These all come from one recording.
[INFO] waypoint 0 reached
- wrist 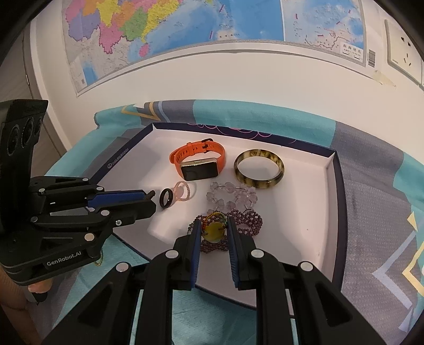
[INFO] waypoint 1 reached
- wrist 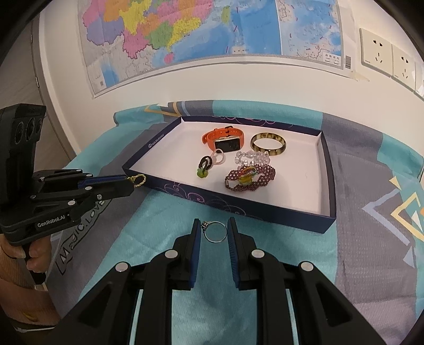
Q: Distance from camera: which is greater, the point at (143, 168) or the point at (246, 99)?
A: point at (246, 99)
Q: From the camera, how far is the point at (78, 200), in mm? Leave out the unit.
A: 100
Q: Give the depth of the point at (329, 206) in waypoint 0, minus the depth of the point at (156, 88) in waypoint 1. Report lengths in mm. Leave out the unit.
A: -261
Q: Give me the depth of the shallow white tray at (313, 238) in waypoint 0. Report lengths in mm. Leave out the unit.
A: 126
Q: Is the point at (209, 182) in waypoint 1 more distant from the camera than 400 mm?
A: No
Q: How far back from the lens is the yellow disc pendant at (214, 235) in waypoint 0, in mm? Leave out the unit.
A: 124
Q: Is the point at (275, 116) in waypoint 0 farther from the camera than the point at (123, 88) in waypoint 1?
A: No
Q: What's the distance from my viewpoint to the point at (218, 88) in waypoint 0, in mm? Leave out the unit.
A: 255
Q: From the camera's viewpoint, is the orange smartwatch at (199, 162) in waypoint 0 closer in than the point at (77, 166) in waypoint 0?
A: Yes
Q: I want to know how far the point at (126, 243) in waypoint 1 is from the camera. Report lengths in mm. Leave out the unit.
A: 171
